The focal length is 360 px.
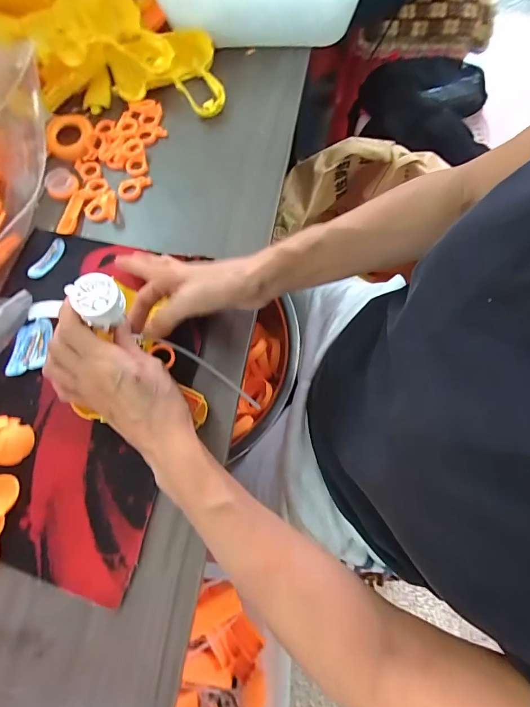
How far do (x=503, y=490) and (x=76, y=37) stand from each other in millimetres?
615

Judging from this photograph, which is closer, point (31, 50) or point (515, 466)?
point (515, 466)

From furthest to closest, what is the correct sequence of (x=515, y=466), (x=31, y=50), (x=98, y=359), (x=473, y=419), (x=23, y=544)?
(x=31, y=50)
(x=23, y=544)
(x=98, y=359)
(x=473, y=419)
(x=515, y=466)

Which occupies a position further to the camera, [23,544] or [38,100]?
[38,100]

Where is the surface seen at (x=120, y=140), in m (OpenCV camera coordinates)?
(-0.175, -0.258, 0.424)

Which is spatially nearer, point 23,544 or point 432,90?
point 23,544

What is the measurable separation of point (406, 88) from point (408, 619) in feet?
2.994

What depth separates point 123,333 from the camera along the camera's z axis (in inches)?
12.15

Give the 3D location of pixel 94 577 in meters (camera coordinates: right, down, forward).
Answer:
(-0.140, 0.183, 0.299)

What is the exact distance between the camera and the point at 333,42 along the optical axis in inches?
17.84

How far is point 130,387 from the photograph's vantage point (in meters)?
0.270

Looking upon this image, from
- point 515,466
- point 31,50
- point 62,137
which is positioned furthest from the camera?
point 62,137

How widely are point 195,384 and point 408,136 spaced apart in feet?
2.216

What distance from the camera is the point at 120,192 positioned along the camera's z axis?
0.412 metres

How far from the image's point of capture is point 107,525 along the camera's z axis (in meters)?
0.314

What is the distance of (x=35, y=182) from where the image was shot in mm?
420

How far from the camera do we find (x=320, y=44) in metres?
0.454

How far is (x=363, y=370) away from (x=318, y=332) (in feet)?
0.659

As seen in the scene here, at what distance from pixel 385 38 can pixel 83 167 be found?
0.842 meters

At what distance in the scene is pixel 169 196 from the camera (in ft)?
1.377

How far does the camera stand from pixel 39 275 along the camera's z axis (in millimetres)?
385

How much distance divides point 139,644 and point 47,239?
40.2cm

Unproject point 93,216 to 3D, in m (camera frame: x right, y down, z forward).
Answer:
(-0.197, -0.159, 0.404)
